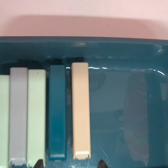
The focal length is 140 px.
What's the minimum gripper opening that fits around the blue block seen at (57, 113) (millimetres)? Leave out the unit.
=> 28
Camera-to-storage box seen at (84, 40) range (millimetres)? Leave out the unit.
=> 194
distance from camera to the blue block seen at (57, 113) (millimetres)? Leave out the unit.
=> 221
